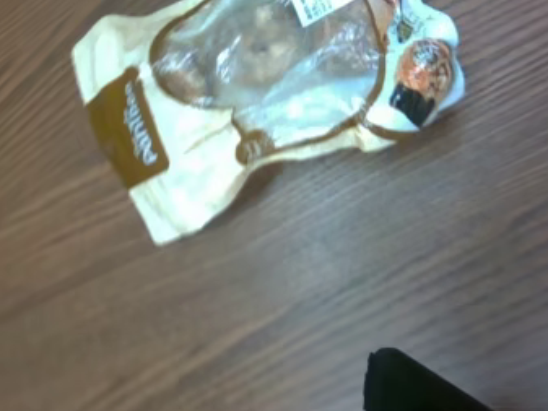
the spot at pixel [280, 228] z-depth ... 38.1 cm.
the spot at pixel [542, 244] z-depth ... 34.9 cm.
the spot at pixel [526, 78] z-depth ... 34.4 cm.
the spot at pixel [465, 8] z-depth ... 34.8 cm.
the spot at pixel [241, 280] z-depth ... 38.9 cm.
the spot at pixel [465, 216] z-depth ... 35.6 cm.
